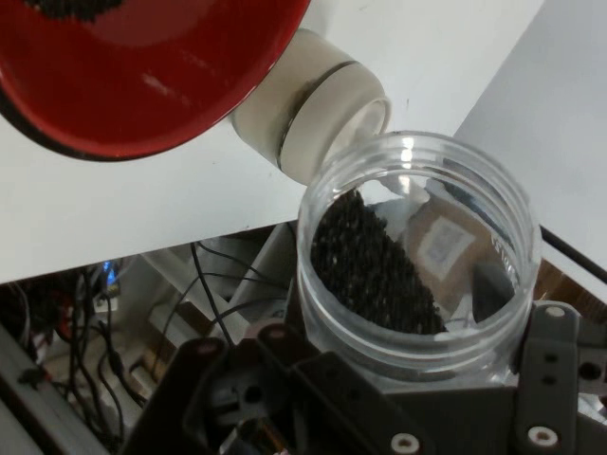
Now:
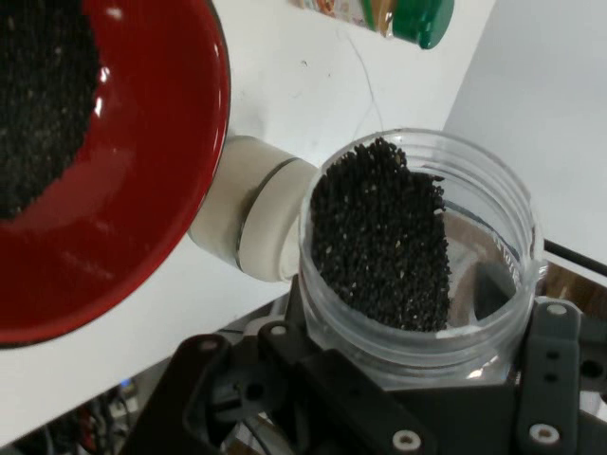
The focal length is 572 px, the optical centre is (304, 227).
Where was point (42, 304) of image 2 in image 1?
[99, 124]
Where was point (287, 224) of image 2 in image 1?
[339, 125]
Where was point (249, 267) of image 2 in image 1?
[290, 164]
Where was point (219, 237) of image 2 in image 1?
[265, 128]
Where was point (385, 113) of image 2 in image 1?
[434, 61]
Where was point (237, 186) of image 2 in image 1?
[295, 76]
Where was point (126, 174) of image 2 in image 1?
[198, 23]
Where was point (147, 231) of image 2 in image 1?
[209, 87]
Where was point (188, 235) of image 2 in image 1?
[229, 122]
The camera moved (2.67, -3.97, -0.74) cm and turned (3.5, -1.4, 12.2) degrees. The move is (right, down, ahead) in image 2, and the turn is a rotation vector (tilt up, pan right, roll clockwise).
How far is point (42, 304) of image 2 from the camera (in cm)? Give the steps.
Same point in image 1: (99, 124)
Lens distortion: small
Without the rotation = (99, 124) rotated by (-3.5, 1.4, -12.2) degrees = (103, 203)
Shift in y = 203 − 304 = -101 px
Pixels from centre = 203 − 227 = -24 px
Depth = (focal length × move down − pixels from centre × move ahead) / shift = (572 × (-3.97) − (-24) × (-0.74)) / (-101) = (-2270.84 − 17.76) / (-101) = -2288.6 / (-101) = 22.7 cm
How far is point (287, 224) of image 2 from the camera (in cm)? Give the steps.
Same point in image 1: (339, 125)
Lens distortion: small
Without the rotation = (339, 125) rotated by (-3.5, 1.4, -12.2) degrees = (334, 154)
Shift in y = 154 − 224 = -70 px
Pixels from centre = 154 − 227 = -73 px
Depth = (focal length × move down − pixels from centre × move ahead) / shift = (572 × (-3.97) − (-73) × (-0.74)) / (-70) = (-2270.84 − 54.02) / (-70) = -2324.86 / (-70) = 33.2 cm
